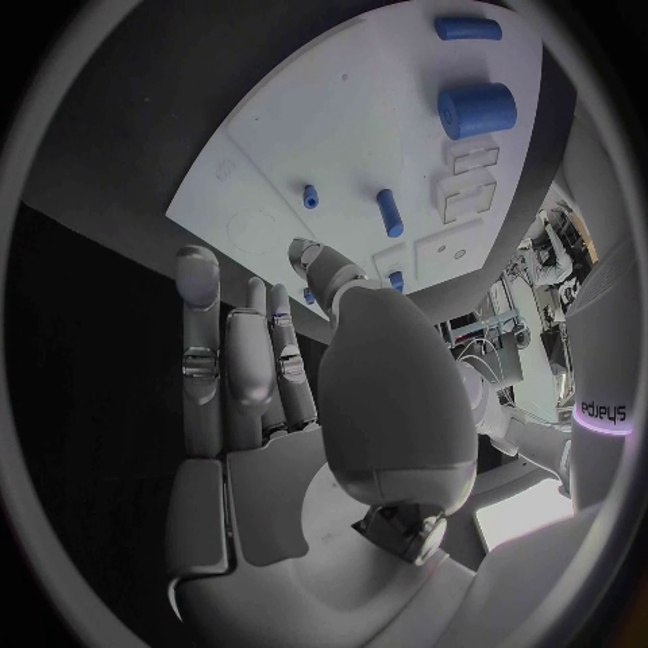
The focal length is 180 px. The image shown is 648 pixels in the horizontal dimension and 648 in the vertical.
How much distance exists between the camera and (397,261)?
0.861 feet

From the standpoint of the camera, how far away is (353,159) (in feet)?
0.406

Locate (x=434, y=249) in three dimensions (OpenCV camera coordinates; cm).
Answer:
(17.4, -9.0, 23.5)

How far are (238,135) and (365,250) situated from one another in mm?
190

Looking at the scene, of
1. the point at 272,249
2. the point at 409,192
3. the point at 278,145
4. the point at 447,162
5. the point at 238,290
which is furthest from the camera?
the point at 238,290

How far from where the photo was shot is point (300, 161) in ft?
0.396

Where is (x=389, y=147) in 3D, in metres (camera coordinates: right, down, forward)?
(0.057, -0.115, 0.115)

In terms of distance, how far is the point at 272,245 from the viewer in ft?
0.702

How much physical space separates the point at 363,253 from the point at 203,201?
0.205m

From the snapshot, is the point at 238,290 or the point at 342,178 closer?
the point at 342,178

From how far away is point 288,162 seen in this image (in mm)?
120

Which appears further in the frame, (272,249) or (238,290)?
(238,290)

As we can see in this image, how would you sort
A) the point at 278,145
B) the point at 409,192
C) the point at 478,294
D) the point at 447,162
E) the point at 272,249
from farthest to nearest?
the point at 478,294 > the point at 272,249 > the point at 409,192 > the point at 447,162 > the point at 278,145

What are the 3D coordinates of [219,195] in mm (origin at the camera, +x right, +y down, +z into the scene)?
(-97, -99, 142)

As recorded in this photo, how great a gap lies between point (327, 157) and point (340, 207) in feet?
0.161

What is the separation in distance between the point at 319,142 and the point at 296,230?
0.095 meters

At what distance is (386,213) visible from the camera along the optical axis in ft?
0.477

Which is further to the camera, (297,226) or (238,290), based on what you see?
(238,290)

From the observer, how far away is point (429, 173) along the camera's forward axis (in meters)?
0.142

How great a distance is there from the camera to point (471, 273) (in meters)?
0.321

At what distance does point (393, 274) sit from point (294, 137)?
0.772 ft

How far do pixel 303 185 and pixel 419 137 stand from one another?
11.1 centimetres

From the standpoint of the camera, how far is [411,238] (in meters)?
0.225
